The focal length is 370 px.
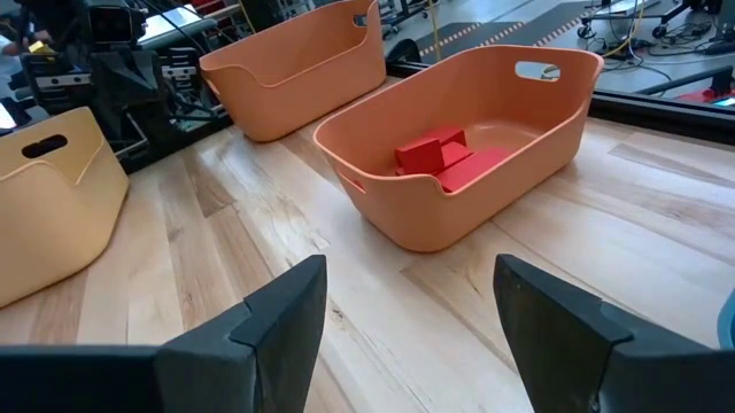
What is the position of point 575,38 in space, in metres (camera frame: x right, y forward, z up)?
(1.485, 2.687, 1.246)

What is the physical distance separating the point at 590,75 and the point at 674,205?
11.1cm

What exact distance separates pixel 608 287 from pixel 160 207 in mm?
490

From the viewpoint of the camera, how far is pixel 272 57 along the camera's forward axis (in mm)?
626

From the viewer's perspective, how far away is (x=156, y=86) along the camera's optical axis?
0.447 metres

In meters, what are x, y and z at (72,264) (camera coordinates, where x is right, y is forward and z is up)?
(-0.318, 0.391, -0.059)

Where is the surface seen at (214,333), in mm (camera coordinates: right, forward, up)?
(-27, 62, -21)

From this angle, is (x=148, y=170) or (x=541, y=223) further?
(x=148, y=170)

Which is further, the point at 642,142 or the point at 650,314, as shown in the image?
the point at 642,142

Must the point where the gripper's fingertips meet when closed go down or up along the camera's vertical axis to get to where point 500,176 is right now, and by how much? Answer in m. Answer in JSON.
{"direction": "up", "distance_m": 0.041}

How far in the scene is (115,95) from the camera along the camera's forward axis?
45.0 centimetres

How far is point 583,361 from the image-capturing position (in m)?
0.066

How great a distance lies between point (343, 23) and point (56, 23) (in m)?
0.400

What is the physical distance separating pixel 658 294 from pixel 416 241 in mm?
144

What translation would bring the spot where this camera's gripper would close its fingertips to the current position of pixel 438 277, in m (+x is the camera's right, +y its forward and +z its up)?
(0.035, 0.147, -0.028)

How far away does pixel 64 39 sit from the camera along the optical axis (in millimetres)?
456

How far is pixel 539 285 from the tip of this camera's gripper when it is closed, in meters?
0.038

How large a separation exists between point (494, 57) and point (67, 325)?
476mm

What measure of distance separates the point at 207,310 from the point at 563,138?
0.307 m

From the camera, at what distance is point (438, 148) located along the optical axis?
29.7 cm

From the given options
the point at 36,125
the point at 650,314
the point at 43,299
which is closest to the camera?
the point at 650,314

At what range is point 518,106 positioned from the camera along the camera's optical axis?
0.367 m

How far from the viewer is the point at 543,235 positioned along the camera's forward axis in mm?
258

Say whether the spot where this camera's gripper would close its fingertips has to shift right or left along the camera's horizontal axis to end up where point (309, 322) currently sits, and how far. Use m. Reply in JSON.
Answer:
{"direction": "left", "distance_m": 0.025}

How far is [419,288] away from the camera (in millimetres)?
253

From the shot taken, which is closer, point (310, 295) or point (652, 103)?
point (310, 295)

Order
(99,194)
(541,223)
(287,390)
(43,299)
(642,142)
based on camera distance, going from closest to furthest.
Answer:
1. (287,390)
2. (541,223)
3. (642,142)
4. (43,299)
5. (99,194)
